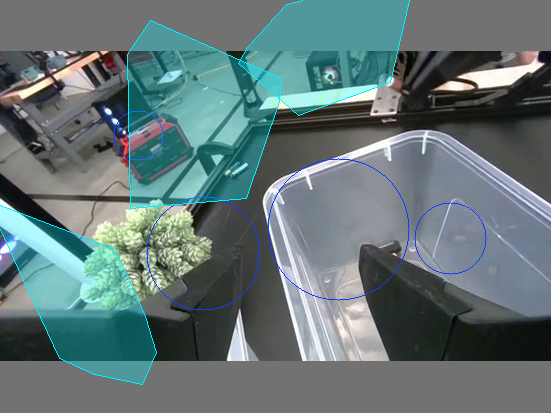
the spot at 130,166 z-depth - 7.5 ft.
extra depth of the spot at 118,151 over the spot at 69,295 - 1.9 ft.
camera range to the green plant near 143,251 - 1.1 ft.
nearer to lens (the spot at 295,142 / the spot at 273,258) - The spot at 273,258.
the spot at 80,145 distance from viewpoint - 10.0 ft.
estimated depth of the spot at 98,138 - 10.7 ft.
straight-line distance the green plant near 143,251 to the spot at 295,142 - 1.4 ft.
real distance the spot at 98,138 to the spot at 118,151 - 4.1 ft.
